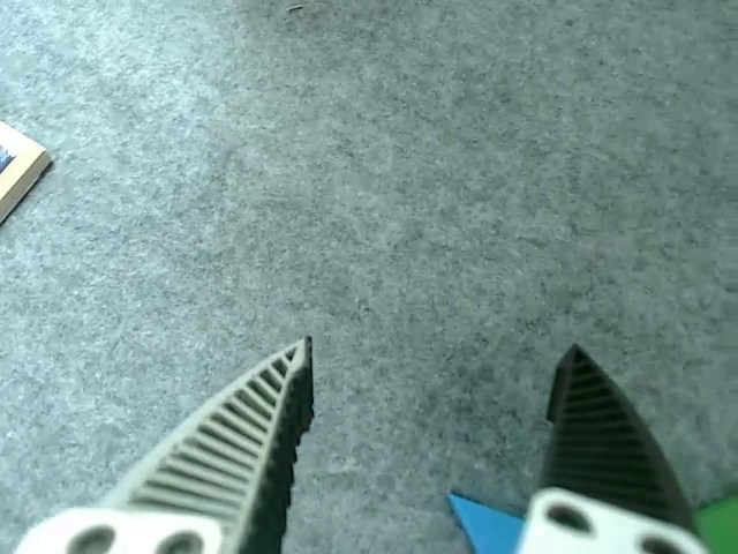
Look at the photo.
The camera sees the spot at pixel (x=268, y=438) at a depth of 9.6 cm.
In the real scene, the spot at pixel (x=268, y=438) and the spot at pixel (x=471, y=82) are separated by 18.1 cm, point to point.
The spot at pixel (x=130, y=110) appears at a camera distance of 21.4 cm.
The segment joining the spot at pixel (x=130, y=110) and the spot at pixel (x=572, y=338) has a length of 20.3 cm.
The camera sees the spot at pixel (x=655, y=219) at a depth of 22.1 cm.
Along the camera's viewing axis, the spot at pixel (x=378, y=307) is 21.1 cm out.
